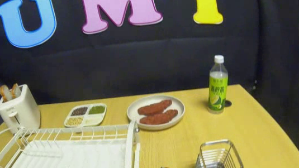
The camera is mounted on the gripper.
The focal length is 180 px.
In the real scene, the small divided dish near (85, 114) and the white toaster near (18, 107) are separated by 25.2 cm, point to point.
In this image, the depth of the white dish rack near (65, 160) is roughly 43.1 cm.
Of the surface at (124, 64) and the green bottle near (217, 84), the shallower in depth is the green bottle near (217, 84).
Going straight from the green bottle near (217, 84) to the white dish rack near (65, 160) covers 52.3 cm.
The small divided dish near (85, 114) is at a depth of 64.4 cm.
The range from the camera to the white toaster near (18, 107) is 49.9 cm.
Of the pair the surface at (90, 115) and the surface at (98, 34), the one farther out is the surface at (98, 34).
